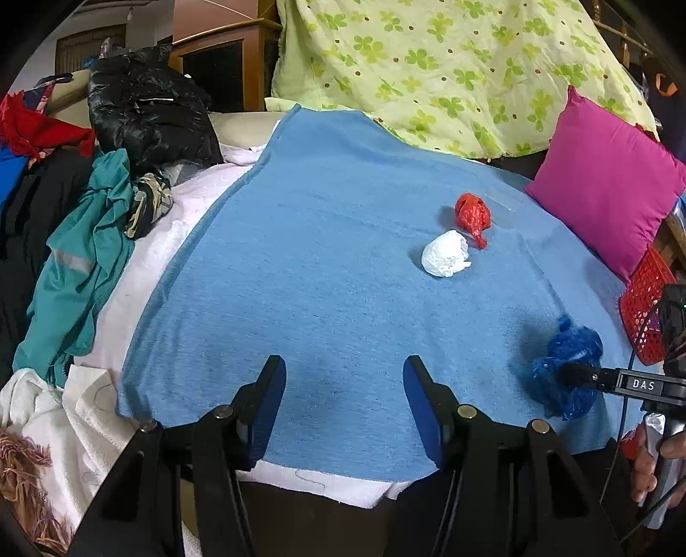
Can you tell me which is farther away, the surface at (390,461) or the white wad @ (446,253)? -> the white wad @ (446,253)
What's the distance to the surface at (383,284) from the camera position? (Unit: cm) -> 28.6 centimeters
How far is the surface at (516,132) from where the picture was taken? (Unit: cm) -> 67.0 centimeters
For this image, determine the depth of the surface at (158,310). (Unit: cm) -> 24.8 centimeters
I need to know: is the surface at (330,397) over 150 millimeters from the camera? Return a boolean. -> true
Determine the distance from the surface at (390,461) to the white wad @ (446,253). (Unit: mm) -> 221 millimeters
